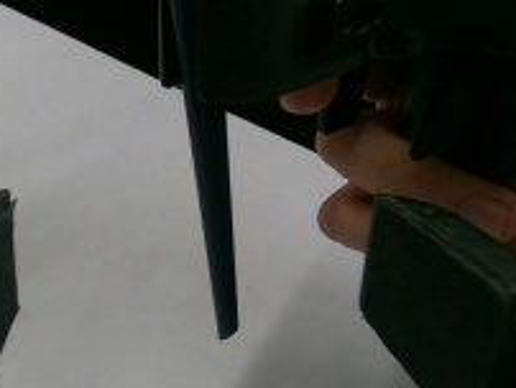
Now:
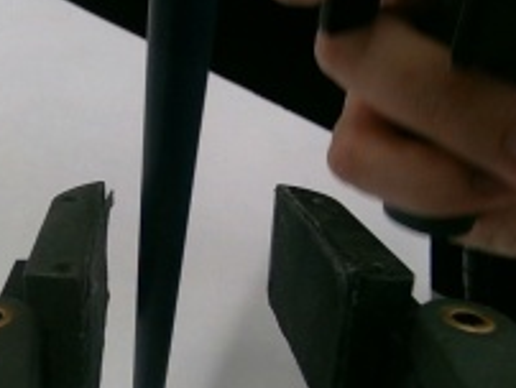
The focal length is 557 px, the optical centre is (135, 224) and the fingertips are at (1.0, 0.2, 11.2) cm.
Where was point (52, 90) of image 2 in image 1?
[118, 151]
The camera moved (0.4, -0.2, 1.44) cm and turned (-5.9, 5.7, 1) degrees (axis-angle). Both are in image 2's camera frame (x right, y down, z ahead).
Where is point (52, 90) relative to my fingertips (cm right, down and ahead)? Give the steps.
Same point in image 1: (118, 151)
Lens distortion: small
Corrected for the turn = (118, 151) rotated by (5.9, -5.7, -1) degrees = (59, 92)
Shift in x = 59 − 52 = 7 px, too small to triangulate
Estimated depth ≈ 34.6 cm
Right of the camera = (x − centre x) × depth ÷ focal length = (52 − 135) × 34.6 ÷ 557 = -5.2 cm
Down from the camera = (y − centre y) × depth ÷ focal length = (90 − 224) × 34.6 ÷ 557 = -8.3 cm
Offset = (right, down, depth) − fingertips = (-5.2, -8.3, 34.6) − (1.0, 0.2, 11.2) = (-6.2, -8.5, 23.4) cm
Between the fingers? no
